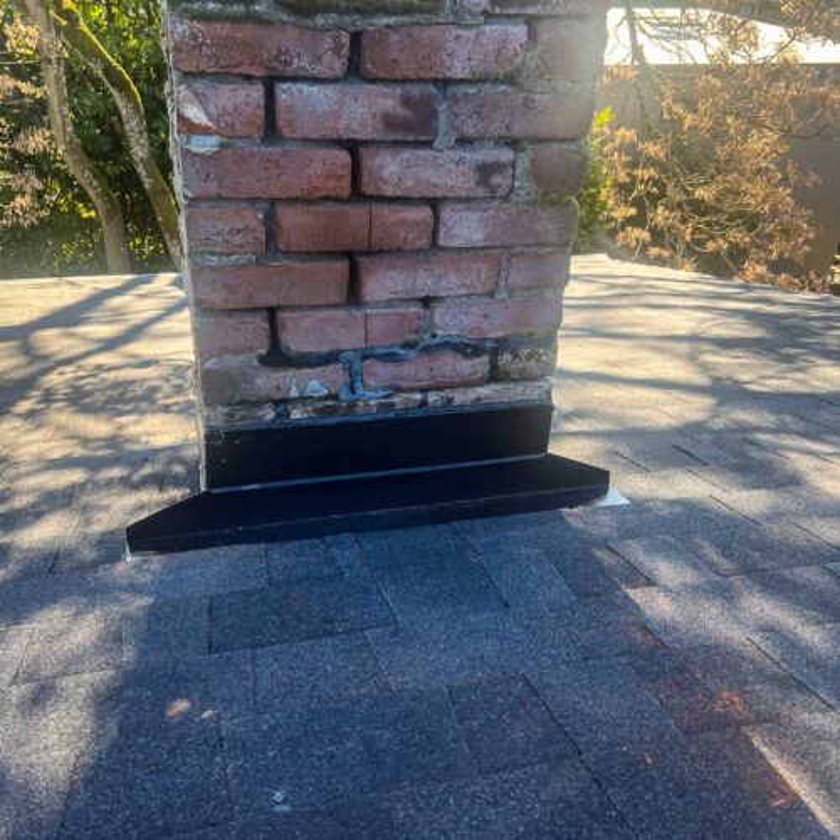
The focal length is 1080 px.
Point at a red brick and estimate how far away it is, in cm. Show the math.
Pixel: (257, 49)
Endpoints: (170, 42), (348, 56)
Size in the image = √((348 - 170)² + (56 - 42)²) = 179 px
Actual size ≈ 20.3 cm
Depth = focal length · actual size / size in the image = 1080 · 20.3 / 179 = 122.5 cm
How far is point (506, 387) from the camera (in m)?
1.535
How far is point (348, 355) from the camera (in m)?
1.429
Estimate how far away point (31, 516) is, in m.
1.578
